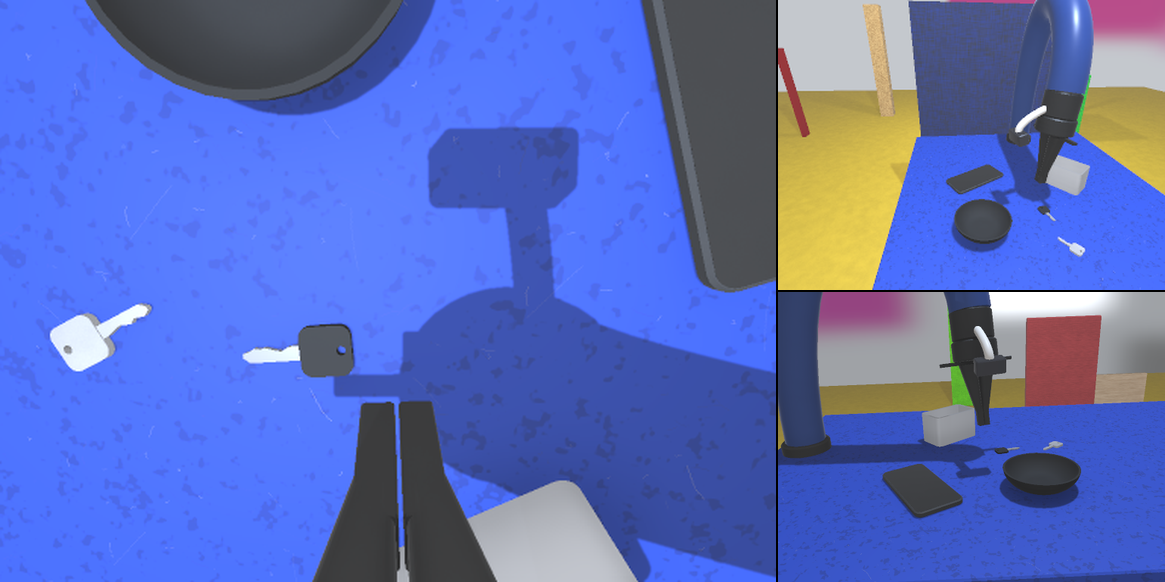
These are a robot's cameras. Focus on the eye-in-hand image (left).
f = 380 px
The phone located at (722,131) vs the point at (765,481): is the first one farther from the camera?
no
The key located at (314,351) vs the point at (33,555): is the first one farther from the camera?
no
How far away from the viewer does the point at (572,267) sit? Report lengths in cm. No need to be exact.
approx. 15 centimetres
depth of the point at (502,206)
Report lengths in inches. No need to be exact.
approx. 6 inches
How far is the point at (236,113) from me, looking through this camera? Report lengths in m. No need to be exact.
approx. 0.15 metres
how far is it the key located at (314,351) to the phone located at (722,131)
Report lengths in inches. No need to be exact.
approx. 7 inches
